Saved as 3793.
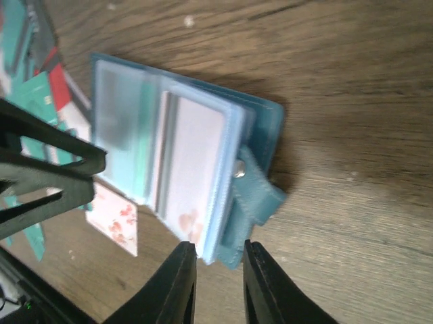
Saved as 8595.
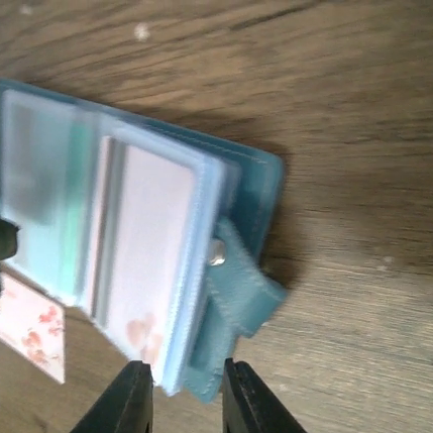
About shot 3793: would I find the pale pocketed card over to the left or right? left
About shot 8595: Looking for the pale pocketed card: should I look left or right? left
